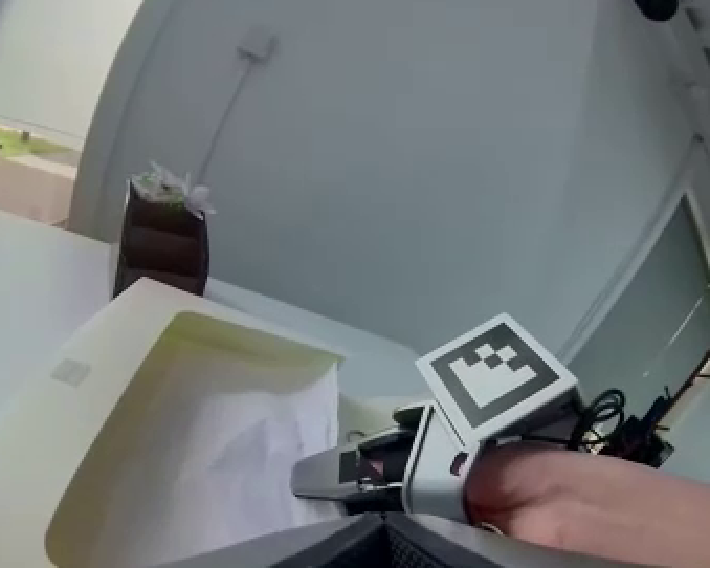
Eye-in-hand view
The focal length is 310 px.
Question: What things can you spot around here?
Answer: A pale bin with white material inside, a dark holder with white flowers, a gripper with a patterned marker, a hand or arm, cables and a wall.

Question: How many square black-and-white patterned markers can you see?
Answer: There is one black-and-white marker.

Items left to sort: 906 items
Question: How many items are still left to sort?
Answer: There are 906 items left to sort.

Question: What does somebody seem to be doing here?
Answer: Someone seems to be using a hand-held gripper at a pale bin with white material in it.

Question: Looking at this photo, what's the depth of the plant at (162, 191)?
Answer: 1.3 ft.

